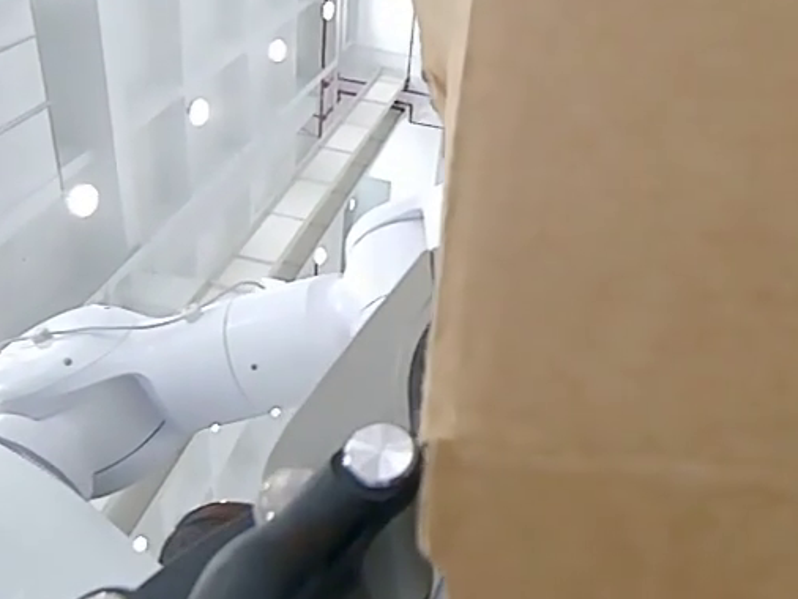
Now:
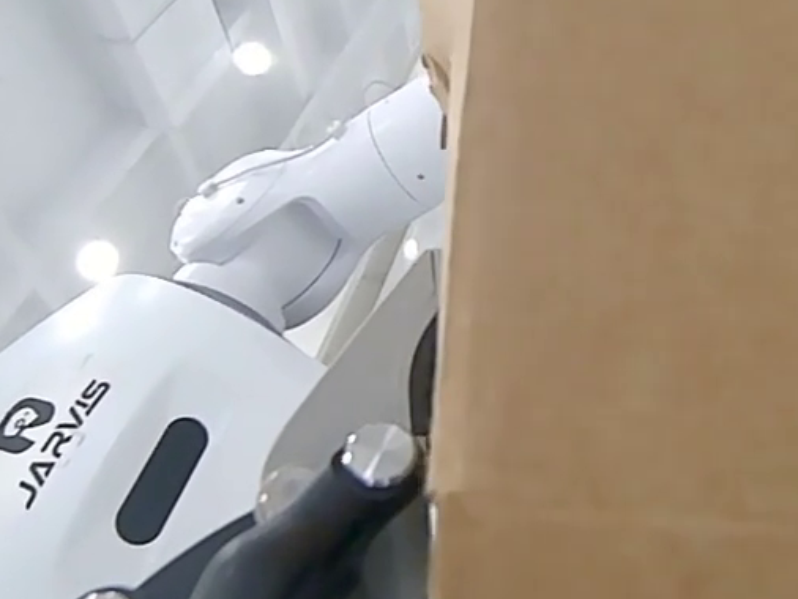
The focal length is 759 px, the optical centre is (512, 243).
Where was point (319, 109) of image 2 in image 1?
[144, 261]
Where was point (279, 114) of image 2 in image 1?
[99, 260]
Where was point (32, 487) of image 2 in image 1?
out of view
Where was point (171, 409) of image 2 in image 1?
out of view
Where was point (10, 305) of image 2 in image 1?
out of view
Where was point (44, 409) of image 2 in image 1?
out of view
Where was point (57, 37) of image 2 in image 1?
out of view
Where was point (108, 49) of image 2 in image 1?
out of view
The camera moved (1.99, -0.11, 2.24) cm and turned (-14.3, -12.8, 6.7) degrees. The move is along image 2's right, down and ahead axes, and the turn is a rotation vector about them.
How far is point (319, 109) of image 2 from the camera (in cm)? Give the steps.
Match in image 1: (144, 261)
Lens distortion: small
With the camera's turn undone = (144, 261) rotated by (14.3, 12.8, -6.7) degrees = (325, 106)
Shift in x = 325 - 319 = 6 px, too small to triangulate
Depth by eye ~ 564.9 cm
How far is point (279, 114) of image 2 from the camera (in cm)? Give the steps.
Match in image 1: (99, 260)
Lens distortion: too large to triangulate
Depth by eye ~ 534.3 cm
